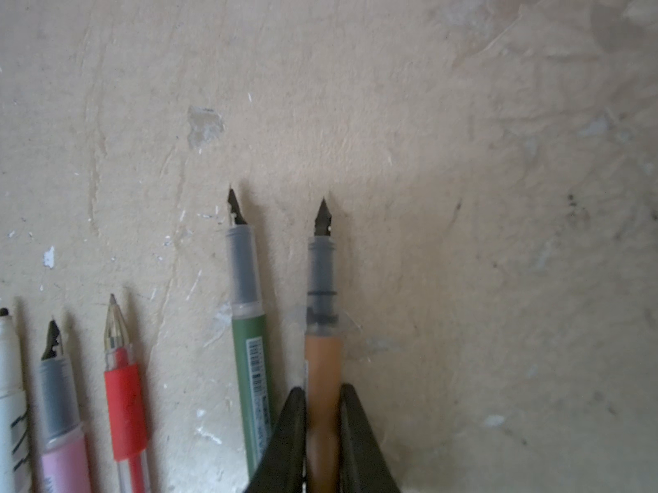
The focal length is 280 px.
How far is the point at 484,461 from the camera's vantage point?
0.305ft

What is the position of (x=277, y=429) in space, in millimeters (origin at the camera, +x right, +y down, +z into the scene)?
(-14, 46, 74)

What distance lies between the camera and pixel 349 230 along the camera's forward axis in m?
0.103

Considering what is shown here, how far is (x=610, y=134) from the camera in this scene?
0.324 feet

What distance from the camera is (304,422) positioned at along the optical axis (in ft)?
0.259

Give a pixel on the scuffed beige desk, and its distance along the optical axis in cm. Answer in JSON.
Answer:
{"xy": [481, 213], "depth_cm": 10.0}

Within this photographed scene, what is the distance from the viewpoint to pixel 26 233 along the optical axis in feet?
0.383

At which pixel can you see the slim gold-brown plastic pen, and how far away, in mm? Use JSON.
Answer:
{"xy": [323, 359], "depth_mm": 83}

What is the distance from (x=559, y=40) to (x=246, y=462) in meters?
0.182

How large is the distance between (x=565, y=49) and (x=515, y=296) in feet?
0.279

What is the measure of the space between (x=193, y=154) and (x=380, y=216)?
8.0 centimetres

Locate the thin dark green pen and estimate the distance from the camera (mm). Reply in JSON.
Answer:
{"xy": [251, 362], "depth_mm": 94}

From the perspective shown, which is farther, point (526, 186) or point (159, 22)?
point (159, 22)

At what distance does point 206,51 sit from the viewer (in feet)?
0.381

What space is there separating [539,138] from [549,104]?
0.041ft

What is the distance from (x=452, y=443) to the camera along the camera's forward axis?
0.309 feet

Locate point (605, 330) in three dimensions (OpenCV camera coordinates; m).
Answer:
(0.090, 0.026, 0.093)

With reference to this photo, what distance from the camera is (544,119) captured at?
3.98 inches
